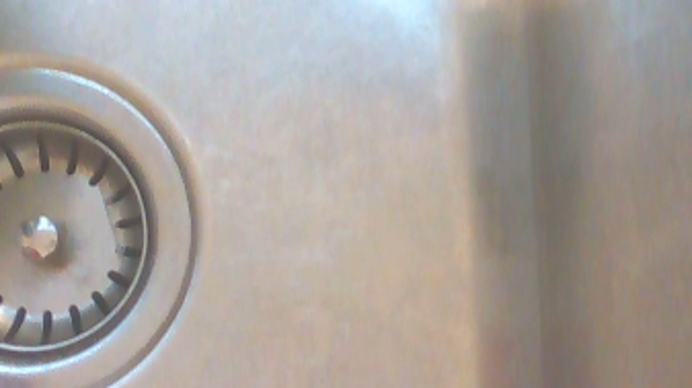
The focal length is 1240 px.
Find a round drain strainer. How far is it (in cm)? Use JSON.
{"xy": [33, 224], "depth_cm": 41.2}
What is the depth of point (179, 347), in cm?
40.6
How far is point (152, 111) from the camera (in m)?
0.410
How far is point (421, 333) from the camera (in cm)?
40.5
